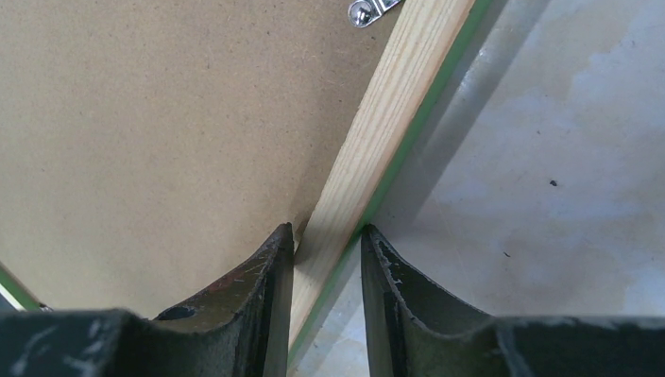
### Estimate the extra distance from the camera to pixel (x=143, y=285) compared with pixel (x=523, y=147). Measure in mm.
120 millimeters

